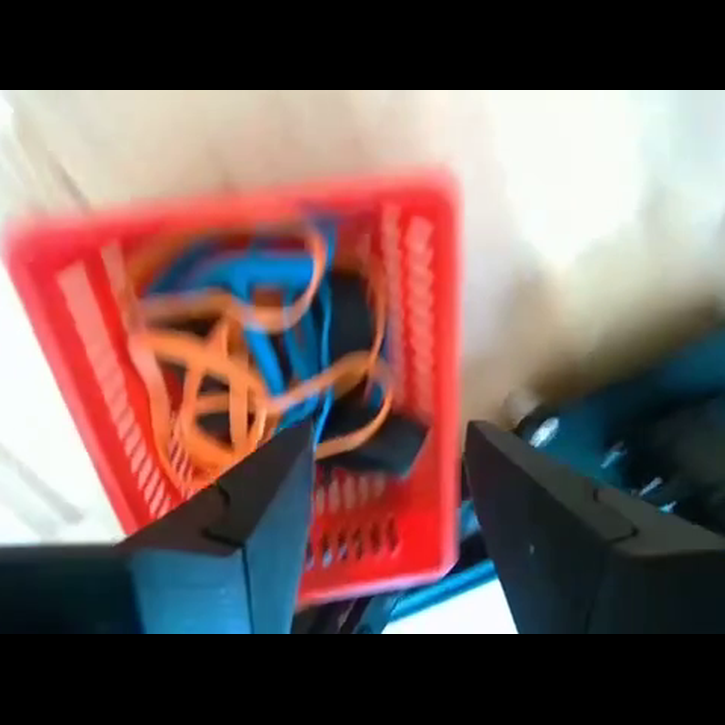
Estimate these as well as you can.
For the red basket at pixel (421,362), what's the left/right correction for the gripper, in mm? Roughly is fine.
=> From here, 13 mm right.
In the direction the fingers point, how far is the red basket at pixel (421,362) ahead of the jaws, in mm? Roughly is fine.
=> 59 mm forward.
